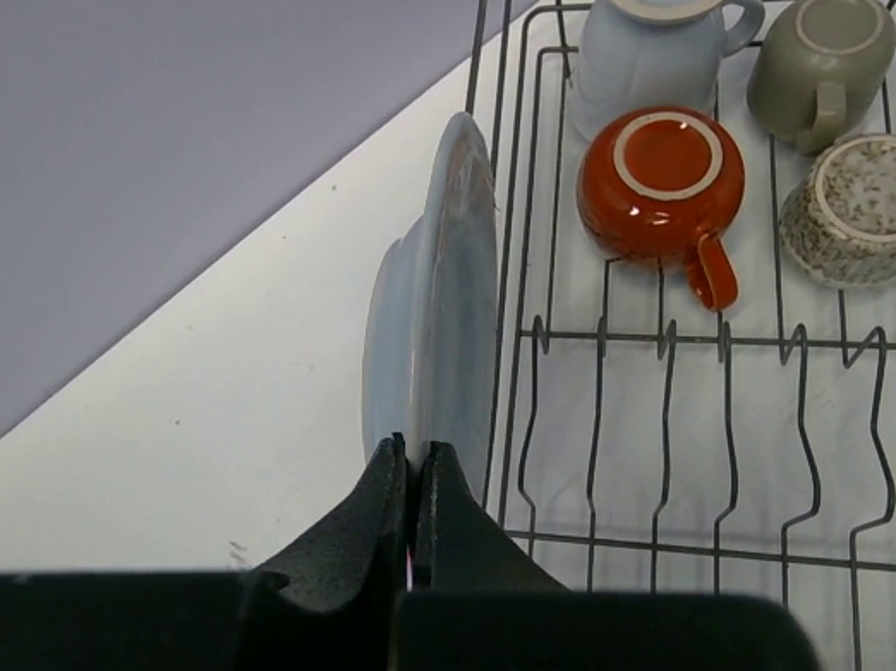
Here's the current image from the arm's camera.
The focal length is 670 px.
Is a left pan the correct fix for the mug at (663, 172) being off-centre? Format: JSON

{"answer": "no"}

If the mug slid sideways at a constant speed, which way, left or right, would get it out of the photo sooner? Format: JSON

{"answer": "right"}

